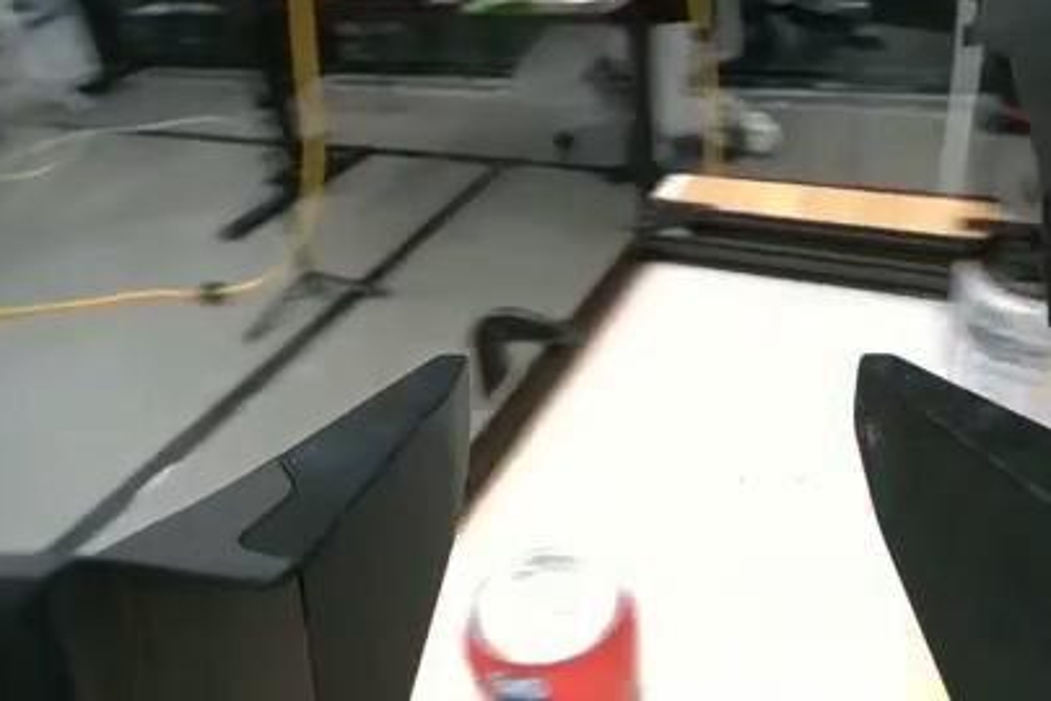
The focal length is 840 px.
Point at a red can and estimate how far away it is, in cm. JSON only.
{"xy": [554, 614], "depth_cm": 28.9}
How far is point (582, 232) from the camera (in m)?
2.684
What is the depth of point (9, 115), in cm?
429.9
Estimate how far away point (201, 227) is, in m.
3.021
